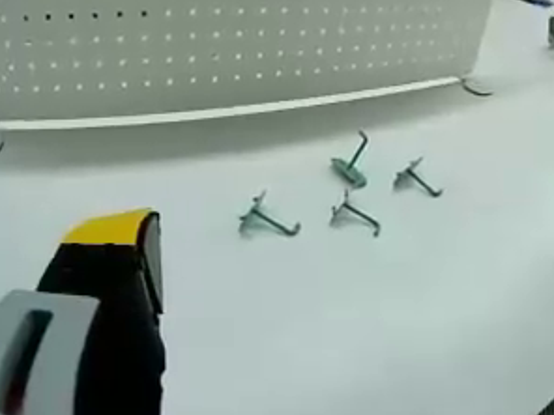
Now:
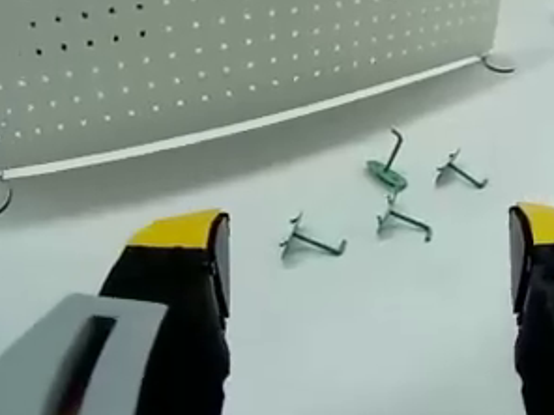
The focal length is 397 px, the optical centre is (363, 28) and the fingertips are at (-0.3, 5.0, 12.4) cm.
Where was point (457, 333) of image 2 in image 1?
[402, 323]
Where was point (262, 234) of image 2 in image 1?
[225, 208]
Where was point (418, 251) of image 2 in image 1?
[366, 243]
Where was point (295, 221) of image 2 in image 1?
[257, 199]
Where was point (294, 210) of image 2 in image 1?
[258, 189]
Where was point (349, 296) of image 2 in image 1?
[298, 275]
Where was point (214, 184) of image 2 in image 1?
[188, 160]
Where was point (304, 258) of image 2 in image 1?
[258, 235]
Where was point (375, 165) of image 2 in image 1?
[339, 162]
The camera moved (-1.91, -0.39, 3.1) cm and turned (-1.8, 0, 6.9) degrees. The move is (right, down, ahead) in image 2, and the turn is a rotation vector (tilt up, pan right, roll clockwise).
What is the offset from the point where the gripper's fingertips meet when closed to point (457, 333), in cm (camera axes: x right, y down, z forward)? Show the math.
Same point in image 1: (402, 323)
Lens distortion: too large to triangulate
Depth ≈ 19.6 cm
Right of the camera ≈ 6.2 cm
Down from the camera ≈ 19.9 cm
From the fingertips = (right, down, depth) − fingertips = (6.2, 19.9, 19.6) − (-0.3, 5.0, 12.4) = (6.5, 14.9, 7.2) cm
Between the fingers? no
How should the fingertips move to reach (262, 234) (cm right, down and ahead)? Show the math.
Same point in image 1: (225, 208)
Lens distortion: large, but it has little effect on this depth
With the camera's turn undone = (225, 208) rotated by (1.8, 0, -6.9) degrees = (249, 208)
Disparity in y = 208 − 234 = -26 px
Pixels from centre = 208 − 28 = 180 px
Depth = (focal length × move down − pixels from centre × move ahead) ÷ disparity = (397 × (-0.39) − 180 × 3.1) ÷ (-26) = (-154.83 − 558) ÷ (-26) = -712.83 ÷ (-26) = 27.4 cm
Right of the camera ≈ -7.9 cm
Down from the camera ≈ 16.2 cm
From the fingertips = (right, down, depth) − fingertips = (-7.9, 16.2, 27.4) − (-0.3, 5.0, 12.4) = (-7.6, 11.2, 15.0) cm
Between the fingers? no
